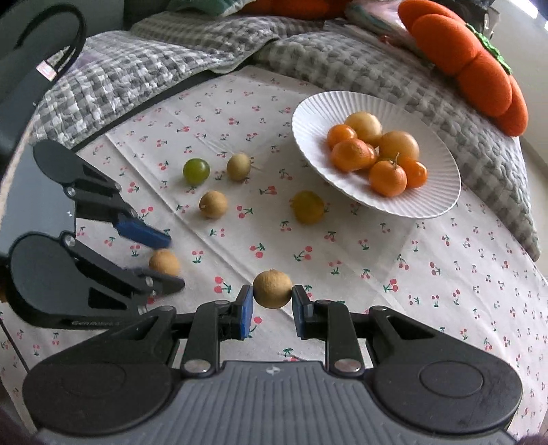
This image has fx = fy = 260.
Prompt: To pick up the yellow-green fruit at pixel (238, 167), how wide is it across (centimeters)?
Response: approximately 2.4 cm

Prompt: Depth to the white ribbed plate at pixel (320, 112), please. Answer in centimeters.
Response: approximately 28.5 cm

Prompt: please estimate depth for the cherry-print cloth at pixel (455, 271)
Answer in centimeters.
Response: approximately 23.0 cm

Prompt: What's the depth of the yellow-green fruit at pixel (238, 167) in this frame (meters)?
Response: approximately 0.249 m

